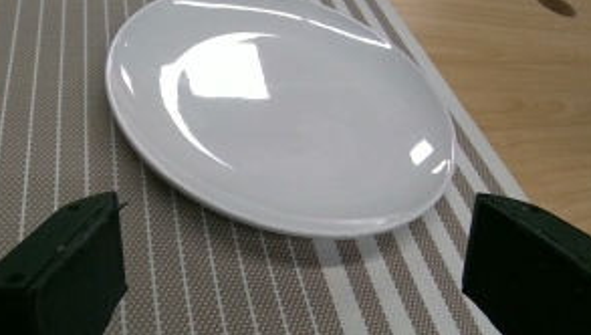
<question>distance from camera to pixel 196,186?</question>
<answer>Depth: 18.9 cm.</answer>
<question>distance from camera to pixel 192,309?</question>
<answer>Depth: 17.0 cm.</answer>
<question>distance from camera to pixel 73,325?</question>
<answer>Depth: 6.5 cm.</answer>
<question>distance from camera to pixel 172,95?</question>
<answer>Depth: 23.8 cm.</answer>
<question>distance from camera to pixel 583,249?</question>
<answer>Depth: 7.2 cm.</answer>
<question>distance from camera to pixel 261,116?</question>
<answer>Depth: 25.4 cm.</answer>
